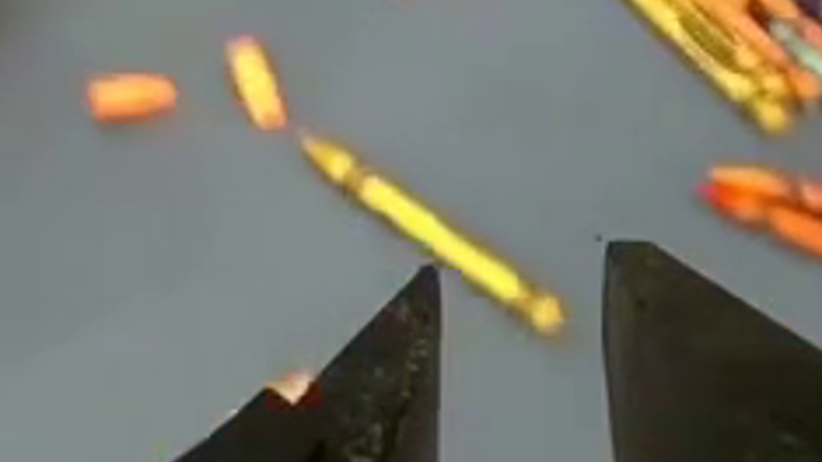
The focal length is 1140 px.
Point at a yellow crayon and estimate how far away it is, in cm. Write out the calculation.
Position in the image: (372, 190)
Edges: (300, 136), (562, 325)
Span in pixels = sqrt((562 - 300)**2 + (325 - 136)**2) = 323 px
Real span ~ 9.2 cm
Distance = focal length * real span / span in pixels = 1140 * 9.2 / 323 = 32.5 cm
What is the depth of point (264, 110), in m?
0.338
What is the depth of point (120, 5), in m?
0.367
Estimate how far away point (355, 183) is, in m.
0.325
